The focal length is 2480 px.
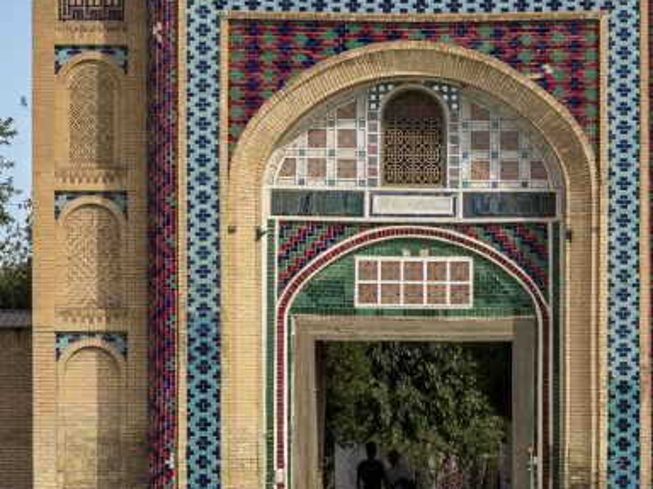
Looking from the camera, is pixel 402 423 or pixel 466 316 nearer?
pixel 466 316

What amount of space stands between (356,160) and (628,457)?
405 cm

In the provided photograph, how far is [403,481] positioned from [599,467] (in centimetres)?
298

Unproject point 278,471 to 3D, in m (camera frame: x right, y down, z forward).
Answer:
(-0.48, 2.27, 25.03)

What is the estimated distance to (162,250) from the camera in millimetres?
24870

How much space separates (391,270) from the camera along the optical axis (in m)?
25.1

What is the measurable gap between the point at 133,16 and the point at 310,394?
4.25m

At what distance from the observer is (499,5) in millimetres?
24738

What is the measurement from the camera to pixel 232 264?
24870mm

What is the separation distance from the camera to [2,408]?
2624 cm

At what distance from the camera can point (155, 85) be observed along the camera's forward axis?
24945 mm

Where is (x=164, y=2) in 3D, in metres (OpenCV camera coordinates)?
(-1.62, -2.42, 24.84)

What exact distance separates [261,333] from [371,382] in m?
13.7

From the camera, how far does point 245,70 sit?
81.8ft

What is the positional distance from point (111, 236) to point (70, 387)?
1578 millimetres

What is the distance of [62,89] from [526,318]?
5.25 m

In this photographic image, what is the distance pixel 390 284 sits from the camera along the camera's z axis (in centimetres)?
2507

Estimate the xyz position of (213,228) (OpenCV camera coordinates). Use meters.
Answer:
(-1.12, -0.16, 24.82)

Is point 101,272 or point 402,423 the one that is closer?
point 101,272

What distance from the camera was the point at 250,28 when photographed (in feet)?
81.7

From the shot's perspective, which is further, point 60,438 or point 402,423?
point 402,423
